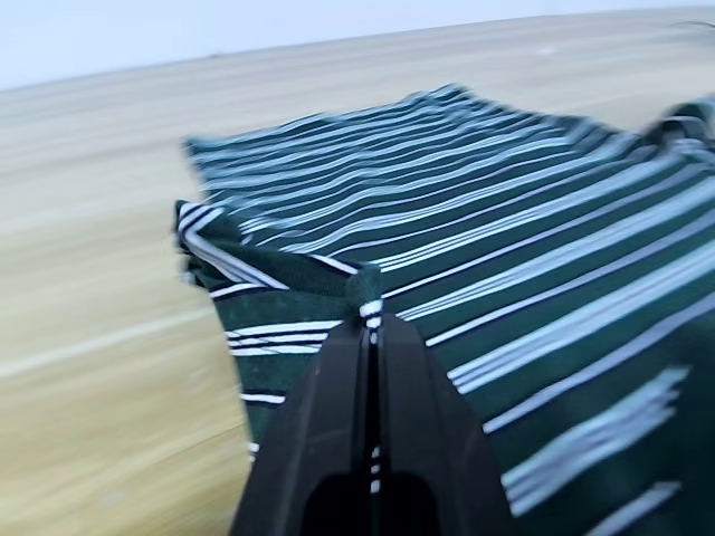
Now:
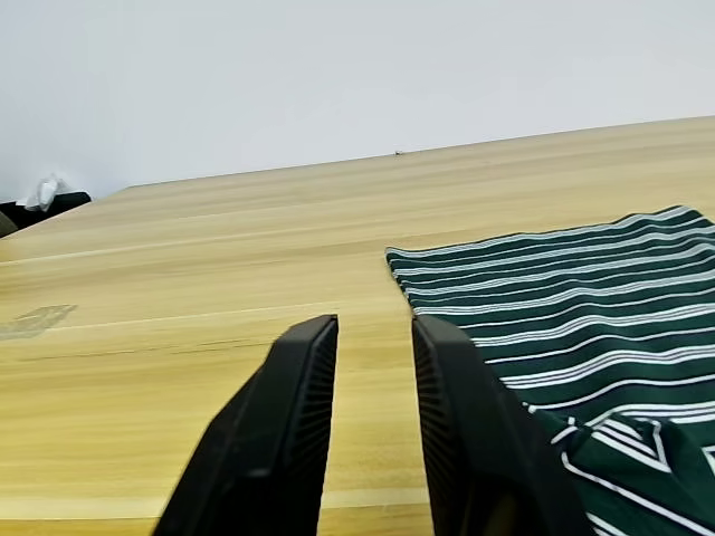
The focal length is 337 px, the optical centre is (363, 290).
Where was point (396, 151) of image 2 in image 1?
[213, 54]
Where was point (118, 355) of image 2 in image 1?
out of view
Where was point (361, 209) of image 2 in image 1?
[164, 111]
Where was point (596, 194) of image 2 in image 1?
[393, 83]
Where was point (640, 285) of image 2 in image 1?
[404, 145]
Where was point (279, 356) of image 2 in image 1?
on the gripper
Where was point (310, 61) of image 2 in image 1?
out of view
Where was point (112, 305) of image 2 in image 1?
out of view
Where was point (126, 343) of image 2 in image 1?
out of view
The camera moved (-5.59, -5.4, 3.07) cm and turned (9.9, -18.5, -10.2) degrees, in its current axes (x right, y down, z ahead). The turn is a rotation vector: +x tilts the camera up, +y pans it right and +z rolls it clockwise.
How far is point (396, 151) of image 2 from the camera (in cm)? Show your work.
Match in image 1: (213, 54)
Lens distortion: small
With the camera's turn undone = (213, 54) rotated by (-9.9, 18.5, 10.2) degrees = (370, 133)
Parallax in x = 370 − 396 = -26 px
Pixels from centre = 370 − 363 = 7 px
Depth = (focal length × move right − pixels from centre × move ahead) / parallax = (337 × (-5.59) − 7 × 3.07) / (-26) = (-1883.83 − 21.49) / (-26) = -1905.32 / (-26) = 73.3 cm
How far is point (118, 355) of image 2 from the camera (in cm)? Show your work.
Match in image 1: out of view, so can't triangulate
Estimated depth ≈ 24.2 cm
